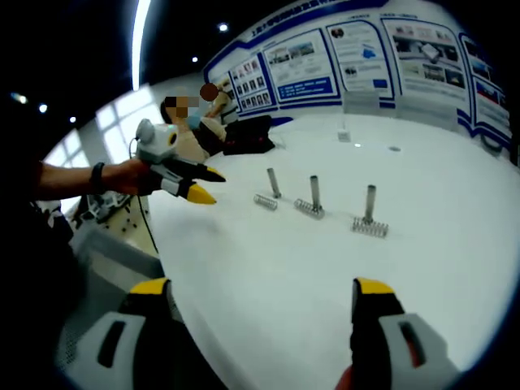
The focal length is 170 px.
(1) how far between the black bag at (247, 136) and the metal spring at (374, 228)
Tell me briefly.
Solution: They're about 55.4 centimetres apart.
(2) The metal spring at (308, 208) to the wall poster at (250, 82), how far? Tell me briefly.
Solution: Straight line: 339.5 centimetres.
